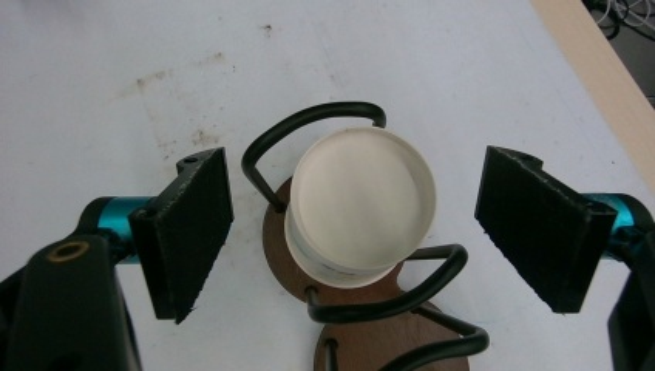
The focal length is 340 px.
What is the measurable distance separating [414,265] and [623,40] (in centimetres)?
134.9

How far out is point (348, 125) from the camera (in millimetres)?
280

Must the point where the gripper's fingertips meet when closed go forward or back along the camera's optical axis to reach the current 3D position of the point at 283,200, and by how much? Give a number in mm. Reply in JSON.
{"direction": "forward", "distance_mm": 139}

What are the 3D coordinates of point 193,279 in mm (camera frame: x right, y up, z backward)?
(-34, -24, -85)

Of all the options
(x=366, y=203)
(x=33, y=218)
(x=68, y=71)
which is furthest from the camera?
(x=68, y=71)

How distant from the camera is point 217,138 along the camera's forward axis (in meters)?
0.271

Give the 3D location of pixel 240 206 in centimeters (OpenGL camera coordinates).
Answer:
(-6.7, -1.6, -25.9)

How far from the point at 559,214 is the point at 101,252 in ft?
0.322

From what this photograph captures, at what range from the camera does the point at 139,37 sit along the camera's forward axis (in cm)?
29.0

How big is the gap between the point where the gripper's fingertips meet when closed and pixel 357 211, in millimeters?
16

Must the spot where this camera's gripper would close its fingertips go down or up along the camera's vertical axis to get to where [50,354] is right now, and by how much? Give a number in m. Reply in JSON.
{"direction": "down", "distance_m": 0.016}

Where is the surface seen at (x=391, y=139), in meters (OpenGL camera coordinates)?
(0.025, 0.018, -0.131)

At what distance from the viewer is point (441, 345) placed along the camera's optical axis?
0.122 m

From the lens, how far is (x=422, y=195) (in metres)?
0.127

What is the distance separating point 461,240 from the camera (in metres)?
0.262

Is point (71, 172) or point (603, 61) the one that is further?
point (603, 61)

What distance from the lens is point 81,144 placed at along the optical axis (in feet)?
0.868

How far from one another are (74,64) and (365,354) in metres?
0.327

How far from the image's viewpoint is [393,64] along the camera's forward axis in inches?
11.64

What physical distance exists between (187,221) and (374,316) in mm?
75

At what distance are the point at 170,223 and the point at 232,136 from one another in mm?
207

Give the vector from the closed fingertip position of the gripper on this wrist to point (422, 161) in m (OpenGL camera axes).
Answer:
(0.027, 0.015, -0.015)

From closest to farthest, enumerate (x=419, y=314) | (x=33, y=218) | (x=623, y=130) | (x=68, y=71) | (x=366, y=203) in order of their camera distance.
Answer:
(x=366, y=203)
(x=419, y=314)
(x=33, y=218)
(x=68, y=71)
(x=623, y=130)

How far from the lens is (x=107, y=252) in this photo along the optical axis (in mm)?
64

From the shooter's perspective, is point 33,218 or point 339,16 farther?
point 339,16

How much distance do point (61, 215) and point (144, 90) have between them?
0.116 m
